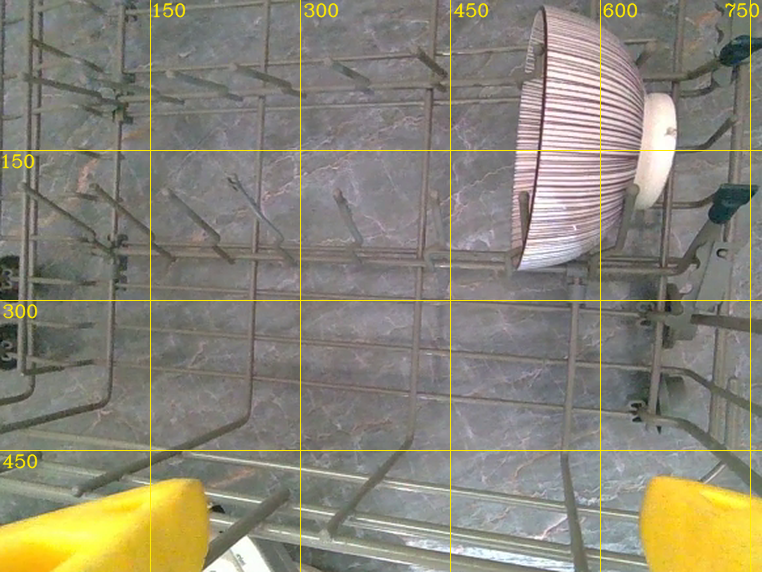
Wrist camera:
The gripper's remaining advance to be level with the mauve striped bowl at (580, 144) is 11.9 centimeters.
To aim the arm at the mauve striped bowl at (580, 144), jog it 5.6 centimeters to the right and 4.6 centimeters up.
